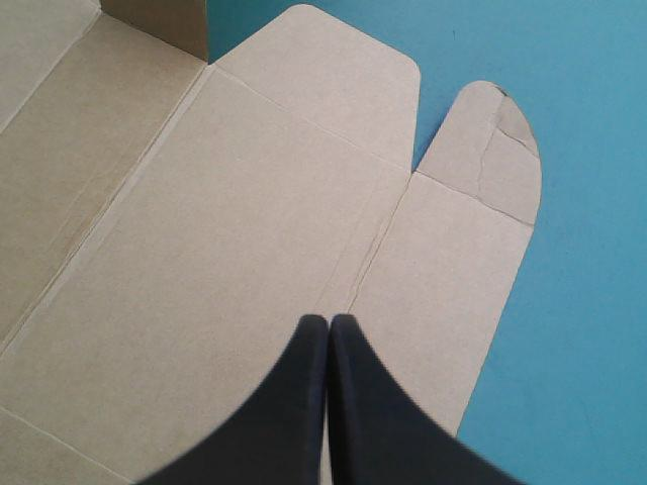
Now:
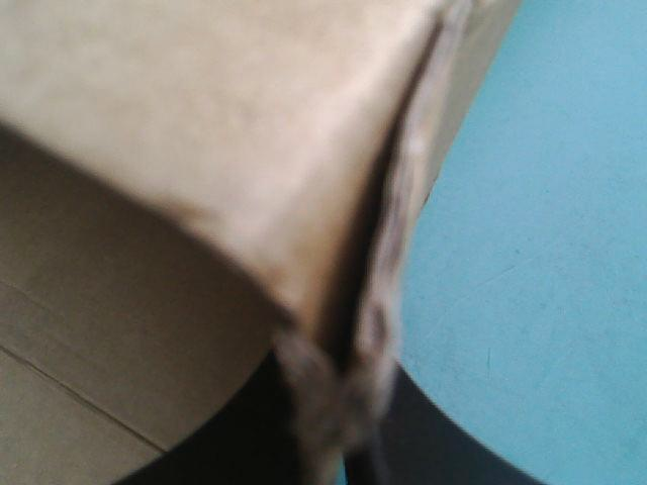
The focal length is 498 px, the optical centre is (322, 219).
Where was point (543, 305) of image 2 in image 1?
[353, 111]
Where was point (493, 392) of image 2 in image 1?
[333, 157]
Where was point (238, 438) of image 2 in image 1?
on the gripper
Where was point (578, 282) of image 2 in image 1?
[371, 96]
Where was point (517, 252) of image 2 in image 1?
[336, 86]
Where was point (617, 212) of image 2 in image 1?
[388, 55]
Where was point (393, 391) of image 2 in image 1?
on the gripper
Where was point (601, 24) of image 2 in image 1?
out of view
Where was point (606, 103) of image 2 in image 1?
out of view
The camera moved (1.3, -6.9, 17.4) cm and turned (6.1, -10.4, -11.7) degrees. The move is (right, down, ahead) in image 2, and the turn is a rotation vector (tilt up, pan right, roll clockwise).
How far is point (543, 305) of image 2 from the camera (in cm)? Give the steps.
Same point in image 1: (353, 111)
Lens distortion: small
Corrected for the turn = (353, 111) rotated by (-6.1, 10.4, 11.7) degrees = (460, 181)
Shift in y = 181 - 305 = -124 px
Pixels from centre = 181 - 219 = -38 px
Depth = (focal length × move down - pixels from centre × move ahead) / shift = (498 × (-6.9) - (-38) × 17.4) / (-124) = (-3436.2 - (-661.2)) / (-124) = -2775 / (-124) = 22.4 cm
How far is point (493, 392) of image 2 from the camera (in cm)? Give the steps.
Same point in image 1: (333, 157)
Lens distortion: small
Corrected for the turn = (333, 157) rotated by (-6.1, 10.4, 11.7) degrees = (431, 222)
Shift in y = 222 - 392 = -170 px
Pixels from centre = 222 - 219 = 3 px
Depth = (focal length × move down - pixels from centre × move ahead) / shift = (498 × (-6.9) - 3 × 17.4) / (-170) = (-3436.2 - 52.2) / (-170) = -3488.4 / (-170) = 20.5 cm
